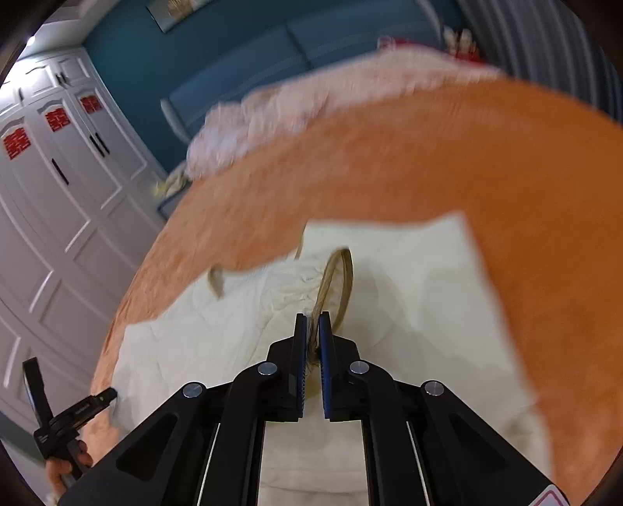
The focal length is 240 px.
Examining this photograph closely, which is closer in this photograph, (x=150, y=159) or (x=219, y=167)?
(x=219, y=167)

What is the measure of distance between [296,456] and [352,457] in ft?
0.153

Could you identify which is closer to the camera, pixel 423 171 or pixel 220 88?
pixel 423 171

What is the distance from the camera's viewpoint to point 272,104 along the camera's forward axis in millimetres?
962

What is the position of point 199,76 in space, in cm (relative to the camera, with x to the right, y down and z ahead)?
(-73.0, -118.7, 108.0)

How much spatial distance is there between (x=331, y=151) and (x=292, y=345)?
569 mm

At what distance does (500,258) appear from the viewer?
0.192 metres

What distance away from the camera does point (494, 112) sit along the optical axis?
0.404m

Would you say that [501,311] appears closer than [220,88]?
Yes

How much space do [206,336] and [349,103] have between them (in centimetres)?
101.4

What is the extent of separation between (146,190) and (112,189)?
1.082 feet

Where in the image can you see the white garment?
(409,296)

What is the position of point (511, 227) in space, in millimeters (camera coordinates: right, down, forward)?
(229, -39, 205)

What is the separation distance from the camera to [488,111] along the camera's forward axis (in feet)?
1.367

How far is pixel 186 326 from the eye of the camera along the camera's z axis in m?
0.306

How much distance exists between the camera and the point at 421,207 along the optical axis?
295mm

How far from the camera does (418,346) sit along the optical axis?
152 mm

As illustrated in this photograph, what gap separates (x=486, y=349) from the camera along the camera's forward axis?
12.6cm
